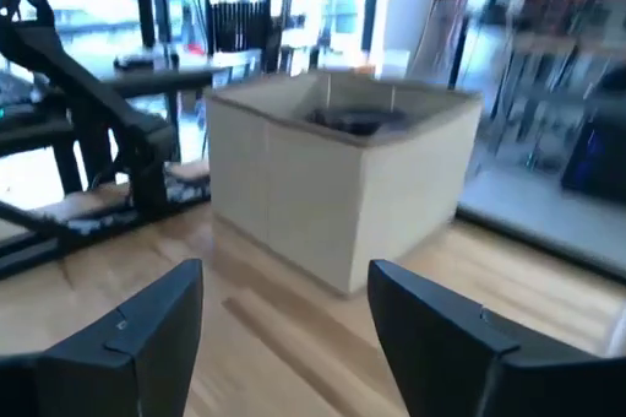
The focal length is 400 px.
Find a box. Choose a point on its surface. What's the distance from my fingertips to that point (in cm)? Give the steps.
Where the fingertips would meet: at (293, 276), depth ≈ 10.9 cm
Box: at (338, 195), depth ≈ 45.4 cm
Forward = object depth - fingertip depth = 45.4 - 10.9 = 34.5 cm
Right of the fingertips ≈ 8.4 cm
Down from the fingertips ≈ -3.3 cm
Straight-line distance = sqrt(forward^2 + right^2 + down^2) = sqrt(34.5^2 + 8.4^2 + (-3.3)^2) = 35.7 cm
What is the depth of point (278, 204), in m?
0.539
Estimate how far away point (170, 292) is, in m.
0.081
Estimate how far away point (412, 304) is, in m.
0.082
